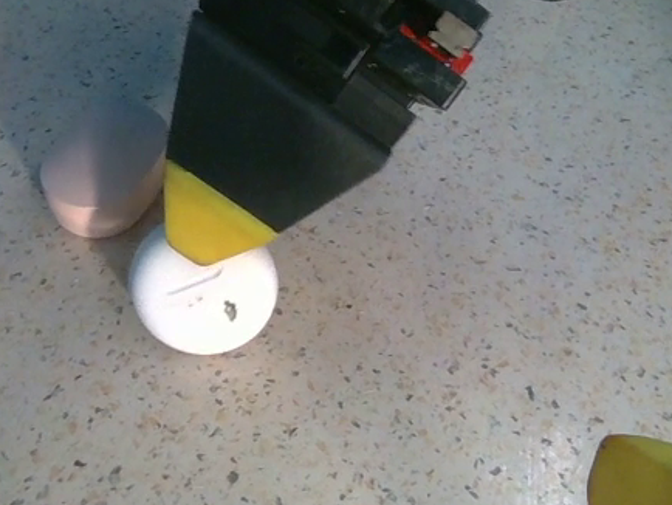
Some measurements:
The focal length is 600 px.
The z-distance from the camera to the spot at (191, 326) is 192mm.
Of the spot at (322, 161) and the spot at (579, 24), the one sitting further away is the spot at (579, 24).
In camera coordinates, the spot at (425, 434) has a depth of 209mm.
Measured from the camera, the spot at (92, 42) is 298mm away.
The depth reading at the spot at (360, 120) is 148mm.
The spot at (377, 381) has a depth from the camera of 217mm.
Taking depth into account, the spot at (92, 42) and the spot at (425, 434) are 247mm apart.
